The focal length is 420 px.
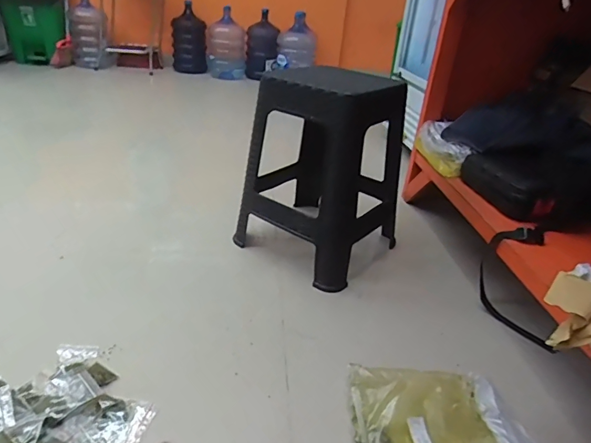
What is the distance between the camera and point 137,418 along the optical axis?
68.5 cm

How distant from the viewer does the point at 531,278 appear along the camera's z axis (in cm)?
84.2

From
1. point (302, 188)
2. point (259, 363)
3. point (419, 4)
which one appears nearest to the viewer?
point (259, 363)

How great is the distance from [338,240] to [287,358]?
312 millimetres

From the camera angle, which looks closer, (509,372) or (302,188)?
(509,372)

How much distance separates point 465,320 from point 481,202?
12.57 inches

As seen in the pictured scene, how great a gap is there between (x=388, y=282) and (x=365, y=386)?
40.7 cm

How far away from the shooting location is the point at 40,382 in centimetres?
73.2

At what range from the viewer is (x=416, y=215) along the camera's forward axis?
4.684 feet

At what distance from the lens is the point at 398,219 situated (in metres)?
1.27

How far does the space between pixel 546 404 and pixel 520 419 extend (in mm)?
62

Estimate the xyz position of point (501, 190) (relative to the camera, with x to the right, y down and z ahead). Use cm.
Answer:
(50.3, -7.6, 102.6)

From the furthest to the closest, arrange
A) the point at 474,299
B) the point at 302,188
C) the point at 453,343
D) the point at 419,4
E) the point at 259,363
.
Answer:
the point at 419,4, the point at 302,188, the point at 474,299, the point at 453,343, the point at 259,363

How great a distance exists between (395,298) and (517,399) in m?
0.34

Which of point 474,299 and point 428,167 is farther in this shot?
point 428,167

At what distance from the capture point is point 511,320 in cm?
99.0

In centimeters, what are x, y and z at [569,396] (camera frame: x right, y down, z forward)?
(50.9, 32.5, 78.1)

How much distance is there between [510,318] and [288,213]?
0.58 metres

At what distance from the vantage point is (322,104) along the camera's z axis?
93.0cm

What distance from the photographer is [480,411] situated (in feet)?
2.39

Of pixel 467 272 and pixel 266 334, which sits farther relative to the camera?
pixel 467 272

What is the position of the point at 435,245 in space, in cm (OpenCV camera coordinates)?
(42.6, 7.3, 128.3)

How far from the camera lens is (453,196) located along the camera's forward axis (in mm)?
1186
